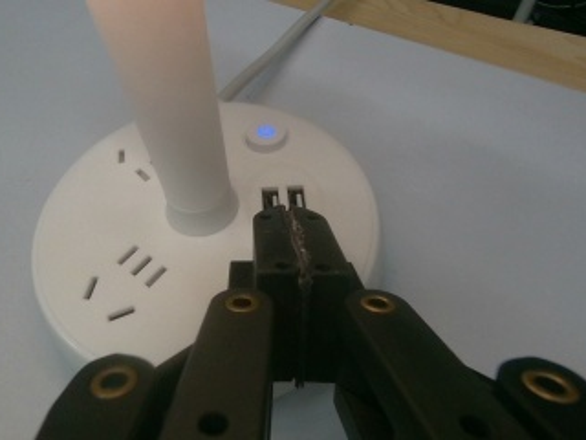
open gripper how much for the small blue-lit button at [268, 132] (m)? 0.015 m
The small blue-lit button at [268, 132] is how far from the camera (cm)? 15.2 cm
